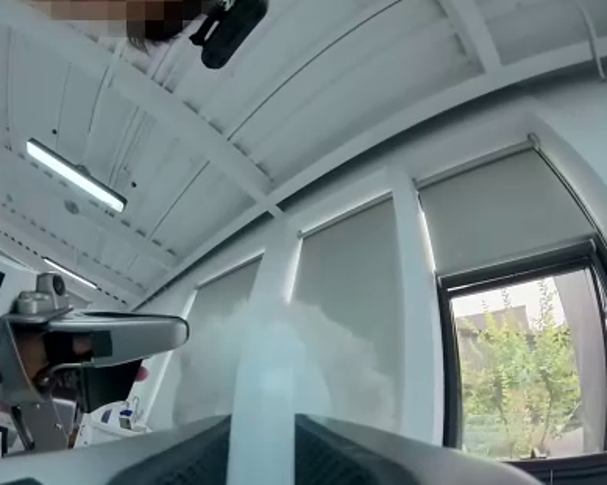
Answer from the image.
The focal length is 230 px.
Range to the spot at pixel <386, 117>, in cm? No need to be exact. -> 137 centimetres.
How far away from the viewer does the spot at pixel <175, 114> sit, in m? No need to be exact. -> 1.48 metres.
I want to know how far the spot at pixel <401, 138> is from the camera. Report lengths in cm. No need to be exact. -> 147 centimetres.
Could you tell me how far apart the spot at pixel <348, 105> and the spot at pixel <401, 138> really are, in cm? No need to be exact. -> 38 centimetres.
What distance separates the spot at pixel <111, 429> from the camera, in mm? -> 1046 millimetres.
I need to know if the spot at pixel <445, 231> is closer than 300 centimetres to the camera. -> Yes.
